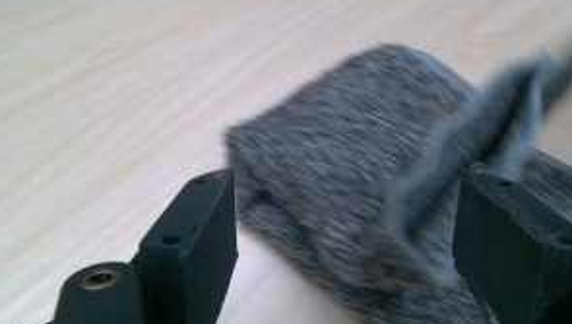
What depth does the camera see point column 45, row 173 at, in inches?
around 9.1 in
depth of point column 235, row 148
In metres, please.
around 0.211 m
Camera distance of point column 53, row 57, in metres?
around 0.299 m
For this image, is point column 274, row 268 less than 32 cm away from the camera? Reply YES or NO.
YES
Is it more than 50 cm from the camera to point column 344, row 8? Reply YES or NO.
NO
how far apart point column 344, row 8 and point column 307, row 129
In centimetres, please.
around 15.7 cm
